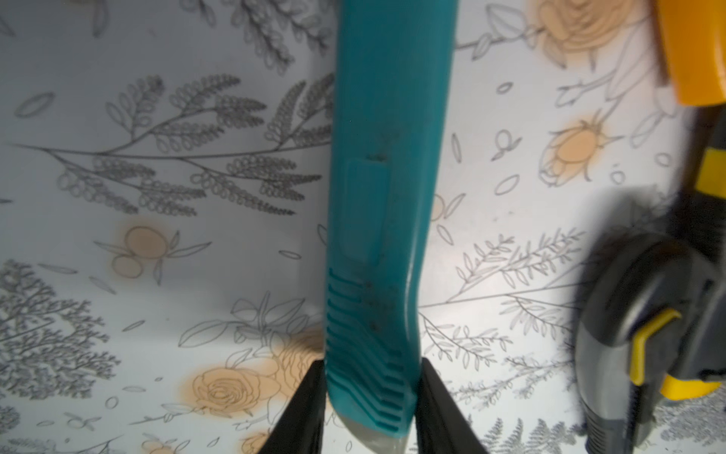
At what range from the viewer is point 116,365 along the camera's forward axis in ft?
0.32

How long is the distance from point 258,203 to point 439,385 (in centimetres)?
7.3

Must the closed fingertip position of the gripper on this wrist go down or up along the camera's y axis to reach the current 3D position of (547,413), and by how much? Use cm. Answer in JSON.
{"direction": "down", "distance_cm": 4.6}

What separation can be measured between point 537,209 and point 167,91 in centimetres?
11.4

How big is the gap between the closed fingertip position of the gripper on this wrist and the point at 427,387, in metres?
0.03

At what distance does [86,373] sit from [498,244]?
160 millimetres

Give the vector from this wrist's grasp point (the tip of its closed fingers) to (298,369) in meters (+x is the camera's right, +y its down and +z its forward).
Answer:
(-0.029, 0.006, 0.011)

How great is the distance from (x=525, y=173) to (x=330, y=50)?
68 millimetres

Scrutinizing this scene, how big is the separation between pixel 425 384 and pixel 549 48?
0.305ft

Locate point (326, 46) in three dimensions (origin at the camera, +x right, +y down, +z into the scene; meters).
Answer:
(-0.010, -0.042, 0.063)

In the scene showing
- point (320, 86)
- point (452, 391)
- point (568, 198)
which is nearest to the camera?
point (320, 86)

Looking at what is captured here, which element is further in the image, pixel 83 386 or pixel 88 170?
pixel 83 386

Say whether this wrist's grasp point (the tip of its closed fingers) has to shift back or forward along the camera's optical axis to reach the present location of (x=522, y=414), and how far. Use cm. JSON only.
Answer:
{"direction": "forward", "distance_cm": 4.1}

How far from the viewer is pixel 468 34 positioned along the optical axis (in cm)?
6.6

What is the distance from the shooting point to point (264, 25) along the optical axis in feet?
0.20

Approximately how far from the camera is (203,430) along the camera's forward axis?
0.12 metres

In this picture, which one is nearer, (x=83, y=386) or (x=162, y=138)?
(x=162, y=138)

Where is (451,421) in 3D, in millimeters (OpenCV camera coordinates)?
(21, 45, 62)

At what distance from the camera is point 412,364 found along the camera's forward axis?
0.07 metres

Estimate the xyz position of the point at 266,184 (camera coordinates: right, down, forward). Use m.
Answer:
(-0.030, -0.011, 0.075)

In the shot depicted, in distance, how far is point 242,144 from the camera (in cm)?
7.0

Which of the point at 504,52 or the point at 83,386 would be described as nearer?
the point at 504,52

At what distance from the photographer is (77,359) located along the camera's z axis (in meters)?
0.09

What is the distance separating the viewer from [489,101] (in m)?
0.07

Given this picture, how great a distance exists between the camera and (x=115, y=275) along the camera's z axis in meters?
0.08

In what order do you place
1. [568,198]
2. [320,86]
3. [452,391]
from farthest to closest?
[452,391] → [568,198] → [320,86]

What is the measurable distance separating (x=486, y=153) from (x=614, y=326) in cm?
7.5
